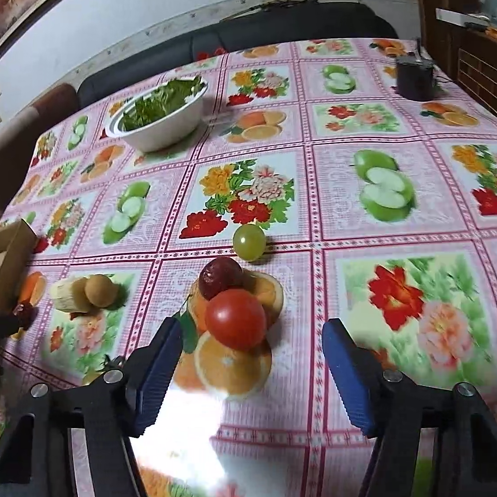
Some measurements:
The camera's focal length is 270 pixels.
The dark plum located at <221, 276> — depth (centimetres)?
Roughly 15.6cm
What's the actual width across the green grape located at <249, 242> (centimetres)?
Roughly 2.3cm
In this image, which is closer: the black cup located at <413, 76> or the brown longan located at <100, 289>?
The brown longan
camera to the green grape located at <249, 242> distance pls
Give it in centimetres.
Roughly 17.6cm
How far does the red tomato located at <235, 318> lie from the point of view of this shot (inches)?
Roughly 5.3in
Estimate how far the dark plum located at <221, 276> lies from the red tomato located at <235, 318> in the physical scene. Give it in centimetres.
Roughly 3.1cm
